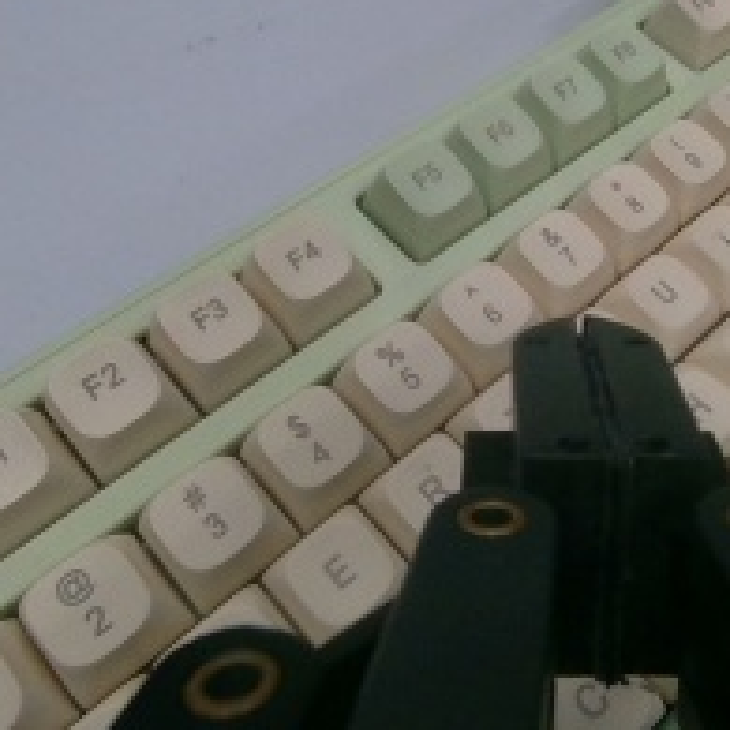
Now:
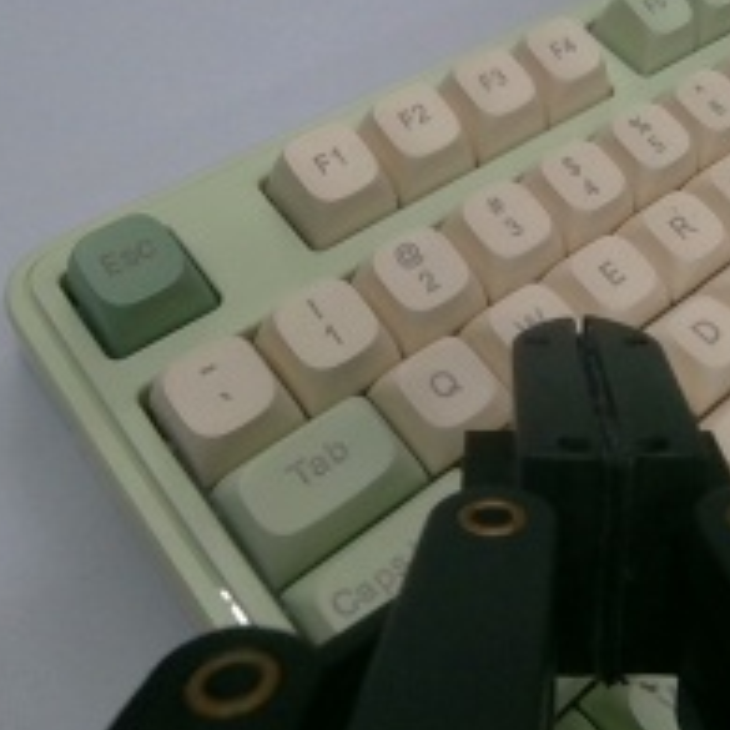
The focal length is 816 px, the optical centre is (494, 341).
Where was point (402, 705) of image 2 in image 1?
on the gripper
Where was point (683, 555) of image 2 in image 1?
on the gripper
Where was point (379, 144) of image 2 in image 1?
[59, 421]
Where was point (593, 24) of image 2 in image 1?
[362, 197]
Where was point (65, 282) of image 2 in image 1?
out of view
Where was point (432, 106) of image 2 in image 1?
[126, 363]
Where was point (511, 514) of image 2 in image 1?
on the gripper
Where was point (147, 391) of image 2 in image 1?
out of view
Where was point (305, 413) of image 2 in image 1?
out of view
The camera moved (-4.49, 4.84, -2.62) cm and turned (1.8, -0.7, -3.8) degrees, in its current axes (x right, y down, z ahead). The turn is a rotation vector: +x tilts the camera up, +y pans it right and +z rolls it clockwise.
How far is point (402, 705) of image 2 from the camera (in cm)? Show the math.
In image 1: it moves with the camera, so can't triangulate
Estimated depth ≈ 5.1 cm
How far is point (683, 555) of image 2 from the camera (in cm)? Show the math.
In image 1: it moves with the camera, so can't triangulate
Estimated depth ≈ 7.3 cm
